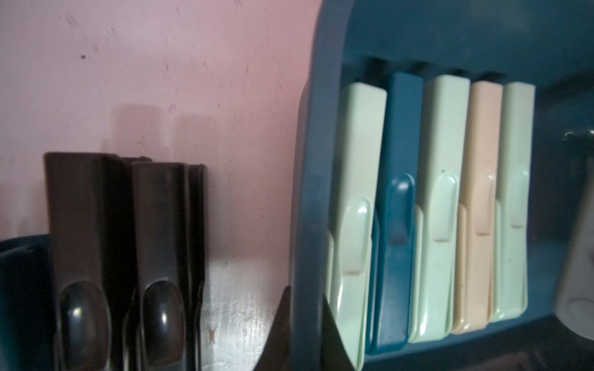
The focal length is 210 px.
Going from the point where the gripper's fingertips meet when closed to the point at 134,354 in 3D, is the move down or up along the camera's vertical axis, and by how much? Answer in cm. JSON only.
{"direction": "down", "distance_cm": 1.9}

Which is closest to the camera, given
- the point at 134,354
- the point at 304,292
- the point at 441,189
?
the point at 304,292

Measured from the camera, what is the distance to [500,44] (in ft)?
0.338

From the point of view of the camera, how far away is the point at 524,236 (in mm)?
133

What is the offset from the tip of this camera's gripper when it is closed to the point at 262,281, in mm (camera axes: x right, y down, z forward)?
(-22, 8, 37)

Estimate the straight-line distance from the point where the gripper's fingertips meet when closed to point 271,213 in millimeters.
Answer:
51

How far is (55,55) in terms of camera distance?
0.102 metres

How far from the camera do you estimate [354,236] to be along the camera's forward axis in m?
0.103

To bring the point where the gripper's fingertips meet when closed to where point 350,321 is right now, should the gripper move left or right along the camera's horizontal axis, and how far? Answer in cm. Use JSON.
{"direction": "right", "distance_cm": 2.7}

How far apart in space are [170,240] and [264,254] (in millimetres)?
59

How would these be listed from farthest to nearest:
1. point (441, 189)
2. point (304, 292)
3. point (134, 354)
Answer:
point (441, 189) → point (134, 354) → point (304, 292)

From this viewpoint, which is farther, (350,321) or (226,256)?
(226,256)

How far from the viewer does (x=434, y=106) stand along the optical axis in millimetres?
114

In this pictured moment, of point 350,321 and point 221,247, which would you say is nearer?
point 350,321

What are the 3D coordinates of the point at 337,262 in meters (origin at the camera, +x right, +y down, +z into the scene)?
(0.020, 0.037, 0.103)

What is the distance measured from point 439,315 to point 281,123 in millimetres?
142

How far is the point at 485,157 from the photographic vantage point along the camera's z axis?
12.2 cm

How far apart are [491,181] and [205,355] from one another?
0.649 ft

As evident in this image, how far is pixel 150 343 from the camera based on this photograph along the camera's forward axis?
3.39 inches

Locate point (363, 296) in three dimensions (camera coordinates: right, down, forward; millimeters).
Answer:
(34, 54, 106)

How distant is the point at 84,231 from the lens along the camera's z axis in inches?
3.06

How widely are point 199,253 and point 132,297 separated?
0.031 meters

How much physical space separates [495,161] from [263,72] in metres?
0.148

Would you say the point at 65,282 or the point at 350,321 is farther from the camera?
the point at 350,321

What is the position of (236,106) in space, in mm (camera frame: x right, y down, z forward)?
(-36, -42, 124)

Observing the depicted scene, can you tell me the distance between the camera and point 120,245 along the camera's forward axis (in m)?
0.087

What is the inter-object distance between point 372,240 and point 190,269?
90 millimetres
